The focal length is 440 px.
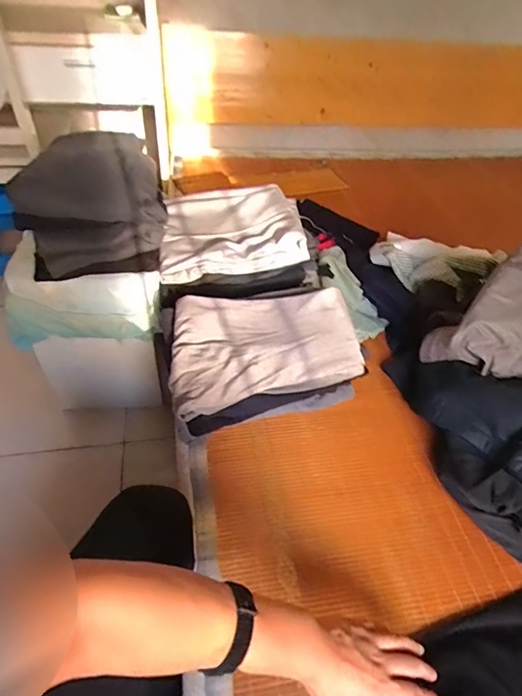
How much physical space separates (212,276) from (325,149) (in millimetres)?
1085

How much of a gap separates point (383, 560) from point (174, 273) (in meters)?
0.666

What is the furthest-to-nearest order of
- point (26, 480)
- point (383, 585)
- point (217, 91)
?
1. point (217, 91)
2. point (26, 480)
3. point (383, 585)

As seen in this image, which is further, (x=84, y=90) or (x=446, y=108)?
(x=446, y=108)

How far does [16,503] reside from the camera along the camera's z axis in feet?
3.875

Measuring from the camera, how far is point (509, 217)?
167.2cm

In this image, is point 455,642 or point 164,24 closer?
point 455,642

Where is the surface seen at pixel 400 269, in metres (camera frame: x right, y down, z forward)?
(0.342, -0.192, 1.064)

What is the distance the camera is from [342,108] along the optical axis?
1.694m

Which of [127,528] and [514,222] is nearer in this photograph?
[127,528]

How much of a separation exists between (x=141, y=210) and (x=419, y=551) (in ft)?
2.485

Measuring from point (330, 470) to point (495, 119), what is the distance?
74.05 inches

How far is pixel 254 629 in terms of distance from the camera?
423 mm

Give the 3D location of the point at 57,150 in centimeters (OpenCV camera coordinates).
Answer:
(-40.6, -39.4, 86.7)

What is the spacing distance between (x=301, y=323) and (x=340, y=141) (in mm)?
1236

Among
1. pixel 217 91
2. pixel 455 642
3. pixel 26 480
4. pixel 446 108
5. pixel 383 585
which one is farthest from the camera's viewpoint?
pixel 446 108

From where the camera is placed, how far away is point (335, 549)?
0.684 metres

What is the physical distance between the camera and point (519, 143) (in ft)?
6.435

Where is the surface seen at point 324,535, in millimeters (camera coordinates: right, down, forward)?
(102, 302, 701)

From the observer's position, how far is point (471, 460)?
2.303 ft

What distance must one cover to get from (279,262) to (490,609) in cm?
73.7

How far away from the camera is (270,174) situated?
1542mm

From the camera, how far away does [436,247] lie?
1099 millimetres
